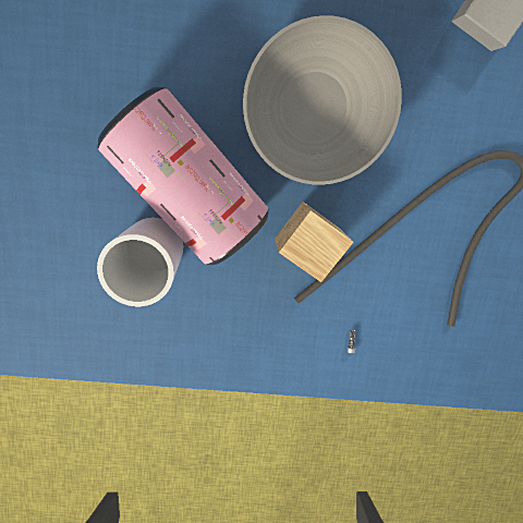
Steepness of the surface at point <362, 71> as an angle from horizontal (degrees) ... 42
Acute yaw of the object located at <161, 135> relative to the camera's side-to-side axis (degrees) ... 50
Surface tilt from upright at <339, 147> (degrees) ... 54
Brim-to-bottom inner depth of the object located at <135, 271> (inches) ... 3
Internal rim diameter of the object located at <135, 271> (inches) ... 2
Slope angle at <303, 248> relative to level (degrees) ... 0
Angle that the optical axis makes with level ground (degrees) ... 73
